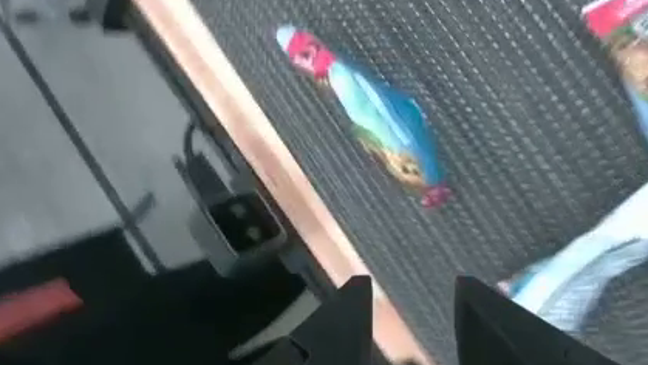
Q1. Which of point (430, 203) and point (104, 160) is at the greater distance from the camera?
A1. Point (104, 160)

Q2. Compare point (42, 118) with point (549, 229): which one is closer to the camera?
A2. Point (549, 229)

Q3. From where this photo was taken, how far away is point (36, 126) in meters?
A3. 2.22 m

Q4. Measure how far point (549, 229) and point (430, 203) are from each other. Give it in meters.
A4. 0.06 m

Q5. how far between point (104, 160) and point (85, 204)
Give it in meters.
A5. 0.27 m

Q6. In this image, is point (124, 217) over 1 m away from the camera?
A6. Yes

